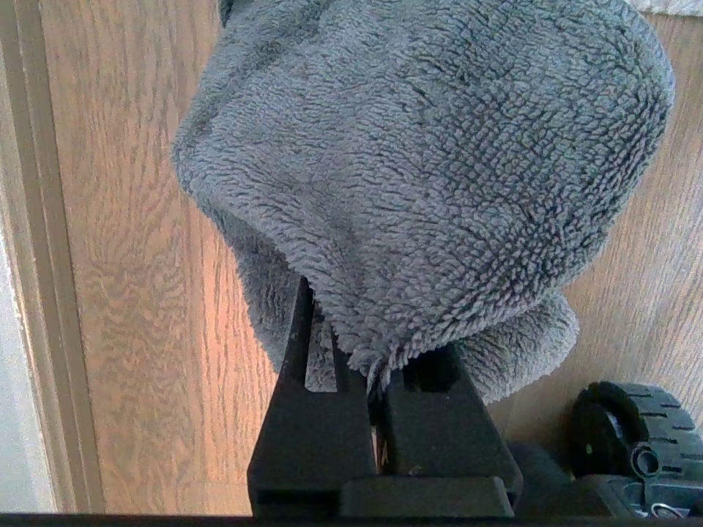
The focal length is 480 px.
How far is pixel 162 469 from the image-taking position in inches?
24.35

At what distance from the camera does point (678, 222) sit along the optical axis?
499 millimetres

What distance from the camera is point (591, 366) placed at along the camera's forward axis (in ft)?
1.869

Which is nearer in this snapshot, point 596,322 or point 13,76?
point 13,76

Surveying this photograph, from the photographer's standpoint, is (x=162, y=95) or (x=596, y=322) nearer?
(x=162, y=95)

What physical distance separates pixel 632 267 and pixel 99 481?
71.4 centimetres

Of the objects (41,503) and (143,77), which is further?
(41,503)

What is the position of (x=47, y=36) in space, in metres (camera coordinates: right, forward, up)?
(-0.265, 0.396, 0.198)

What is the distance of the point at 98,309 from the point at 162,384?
0.120 meters

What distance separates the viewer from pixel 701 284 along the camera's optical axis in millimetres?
530

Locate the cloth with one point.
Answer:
[425, 169]

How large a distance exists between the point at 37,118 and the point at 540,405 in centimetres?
62.4

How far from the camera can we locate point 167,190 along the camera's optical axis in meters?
0.458

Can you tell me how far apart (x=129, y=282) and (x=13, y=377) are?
0.143m

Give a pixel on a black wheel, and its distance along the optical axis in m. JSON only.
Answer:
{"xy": [635, 432], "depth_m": 0.459}

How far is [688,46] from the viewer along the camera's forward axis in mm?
435

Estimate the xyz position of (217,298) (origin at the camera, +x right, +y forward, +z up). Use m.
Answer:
(-0.148, 0.513, -0.039)

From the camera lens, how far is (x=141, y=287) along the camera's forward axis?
50.3 centimetres

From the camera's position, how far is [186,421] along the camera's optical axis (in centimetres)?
58.5
